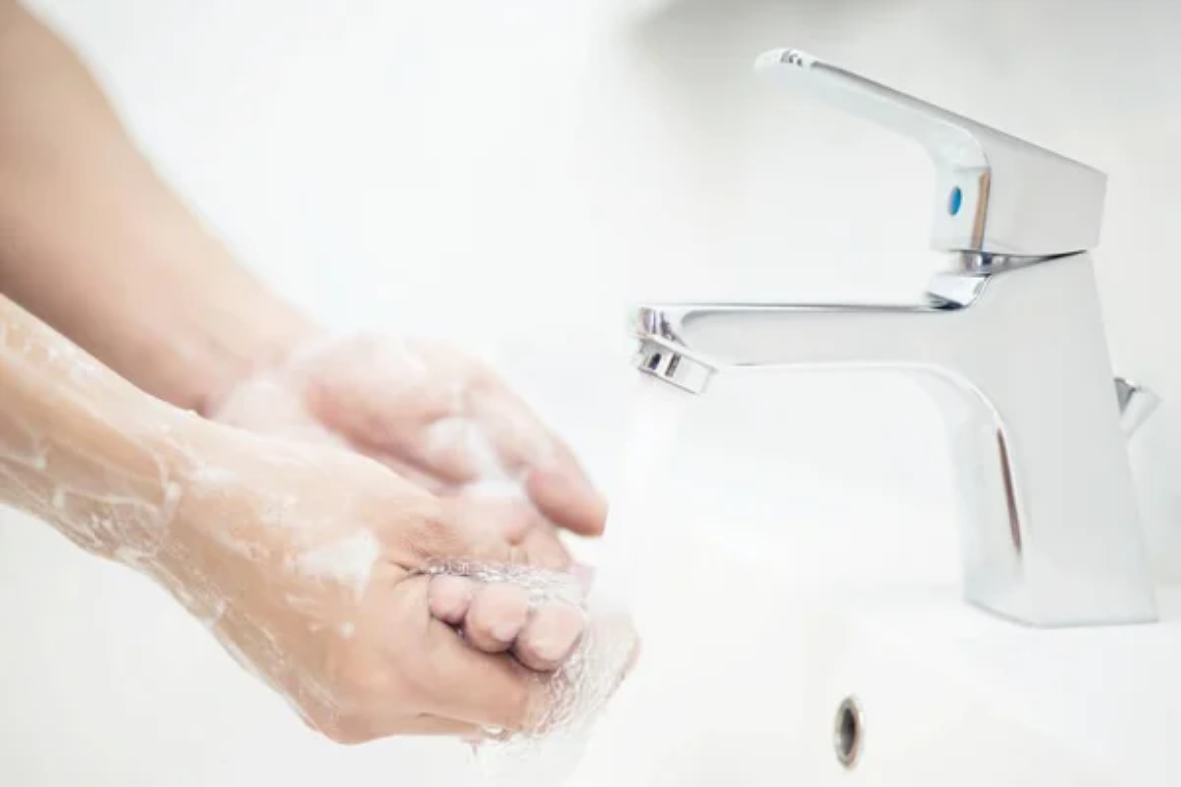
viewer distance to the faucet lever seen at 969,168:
47.4cm
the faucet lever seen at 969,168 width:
3.5cm
